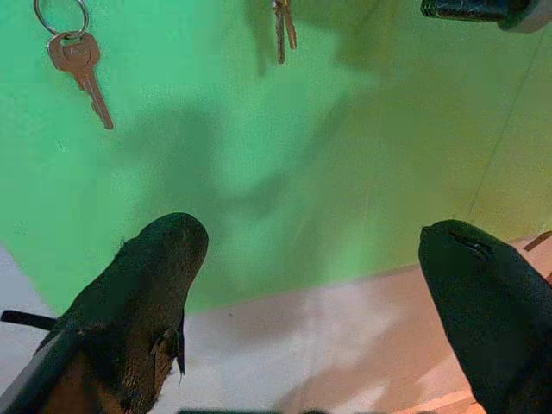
How far apart are the surface at (518, 26) and the surface at (130, 383) in real space, point to point in millimeters?
171

which is nearer, the surface at (231, 140) or the surface at (81, 117)
surface at (81, 117)

Given the surface at (77, 97) and the surface at (518, 26), return the one farther from the camera.
surface at (77, 97)

Give me the depth of the surface at (130, 383). [millimeters]
64

What distance is the surface at (98, 203) from the camera at in millimeters?
240

Report the depth value at the surface at (235, 115). [millimeters]
227

Say how far the surface at (235, 115) is from the surface at (231, 140). [millimeters]
18

